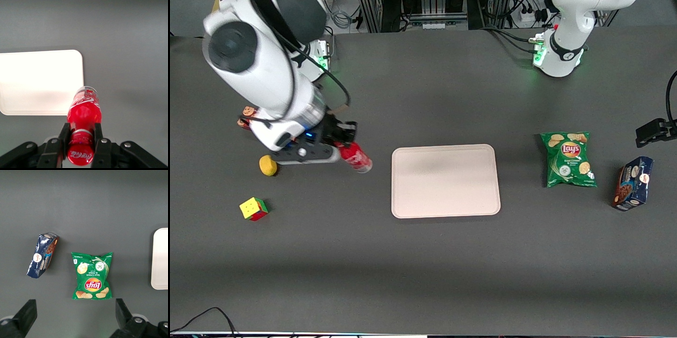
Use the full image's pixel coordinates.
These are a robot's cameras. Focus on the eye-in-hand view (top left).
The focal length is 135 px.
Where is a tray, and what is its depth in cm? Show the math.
Pixel: (28, 80)
Endpoints: (35, 51), (39, 115)
Span in pixels = sqrt((39 - 35)^2 + (115 - 51)^2) = 64 px
Physical span: about 27.1 cm
Depth = focal length * physical span / span in pixels = 135 * 27.1 / 64 = 57.2 cm
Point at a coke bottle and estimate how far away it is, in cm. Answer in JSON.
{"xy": [83, 113], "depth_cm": 18.2}
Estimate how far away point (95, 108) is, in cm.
19.8
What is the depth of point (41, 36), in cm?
51.6
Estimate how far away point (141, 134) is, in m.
0.577
